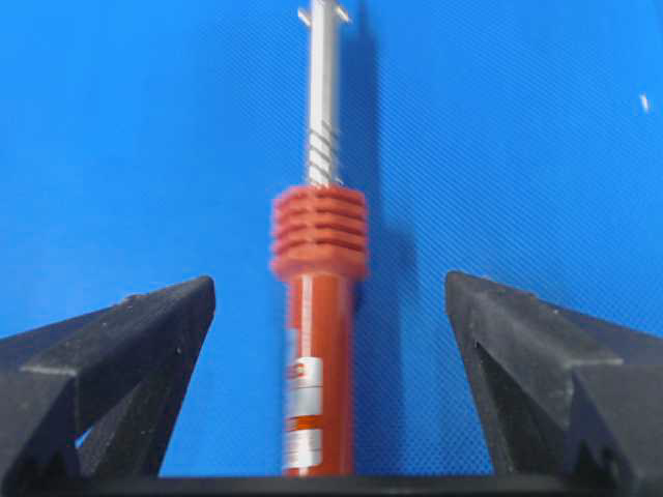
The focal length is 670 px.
Input: Say how far the surface at x=105, y=156 is from the surface at x=429, y=192.
Options: 169 millimeters | 265 millimeters | 108 millimeters
Output: 108 millimeters
Input: Looking at this photo, what's the depth of the surface at x=55, y=111?
Options: 124 millimeters | 234 millimeters | 66 millimeters
Output: 234 millimeters
Input: Would you say the surface at x=493, y=269 lies more than 400 millimeters from where the camera is?
Options: No | Yes
Output: No
Input: How far off is the surface at x=105, y=156 from whoever took this picture?
Options: 105 millimeters | 219 millimeters | 50 millimeters
Output: 219 millimeters
Input: Please tell me the depth of the surface at x=429, y=192 as seen from the camera.
Options: 181 millimeters | 338 millimeters
Output: 181 millimeters
Input: From the camera, how far is the surface at x=127, y=47?
Options: 494 millimeters | 113 millimeters | 236 millimeters | 54 millimeters
Output: 236 millimeters
Input: Depth reading at the surface at x=359, y=115?
Options: 198 millimeters | 112 millimeters
Output: 198 millimeters
